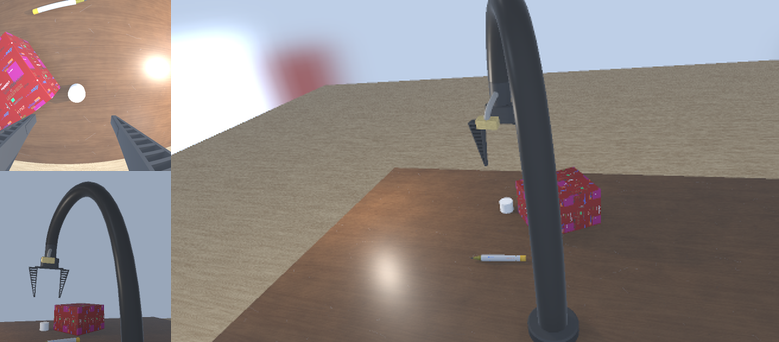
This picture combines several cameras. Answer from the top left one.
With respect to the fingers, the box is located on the left.
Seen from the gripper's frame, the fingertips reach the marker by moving 43 millimetres to the left, 206 millimetres up and 120 millimetres forward.
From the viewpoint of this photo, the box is 159 millimetres away.
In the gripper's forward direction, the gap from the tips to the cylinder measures 99 millimetres.
